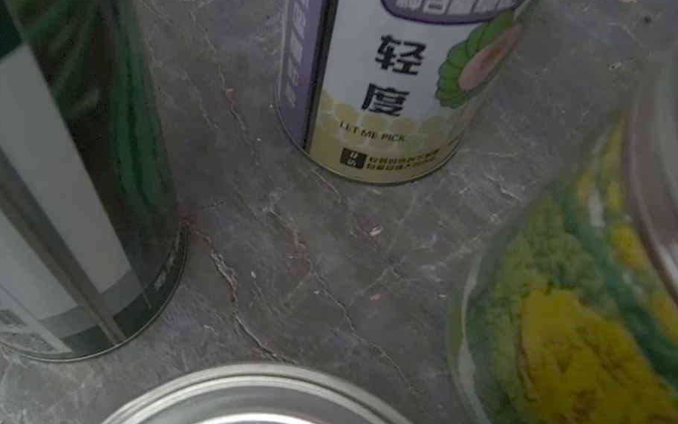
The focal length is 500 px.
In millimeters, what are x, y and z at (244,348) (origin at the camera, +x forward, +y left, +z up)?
(151, 30, -40)

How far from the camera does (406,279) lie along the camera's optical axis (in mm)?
173

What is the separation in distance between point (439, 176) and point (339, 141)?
0.04 meters

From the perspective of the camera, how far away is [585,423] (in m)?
0.11

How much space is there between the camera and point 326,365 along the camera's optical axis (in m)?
0.15

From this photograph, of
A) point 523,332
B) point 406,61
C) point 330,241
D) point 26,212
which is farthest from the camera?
point 330,241

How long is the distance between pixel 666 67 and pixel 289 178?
0.380 ft

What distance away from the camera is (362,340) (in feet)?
0.53

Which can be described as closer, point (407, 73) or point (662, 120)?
point (662, 120)

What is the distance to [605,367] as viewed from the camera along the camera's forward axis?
101mm

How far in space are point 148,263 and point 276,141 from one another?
7.9cm

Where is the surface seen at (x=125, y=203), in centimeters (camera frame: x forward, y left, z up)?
(10.3, 4.7, 0.2)

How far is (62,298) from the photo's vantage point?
0.10 m

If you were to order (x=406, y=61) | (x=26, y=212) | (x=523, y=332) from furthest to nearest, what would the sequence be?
(x=406, y=61)
(x=523, y=332)
(x=26, y=212)

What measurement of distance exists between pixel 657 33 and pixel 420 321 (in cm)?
16.7

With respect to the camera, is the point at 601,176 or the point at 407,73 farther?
the point at 407,73

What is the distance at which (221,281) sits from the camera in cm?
16.1

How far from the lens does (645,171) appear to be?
0.09 metres

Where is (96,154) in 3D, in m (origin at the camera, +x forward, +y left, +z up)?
(0.086, 0.044, 0.010)

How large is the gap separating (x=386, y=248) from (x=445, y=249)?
0.02 meters

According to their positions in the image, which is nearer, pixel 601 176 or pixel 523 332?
pixel 601 176

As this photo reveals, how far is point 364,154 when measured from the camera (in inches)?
6.93

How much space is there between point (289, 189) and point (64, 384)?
0.319 ft
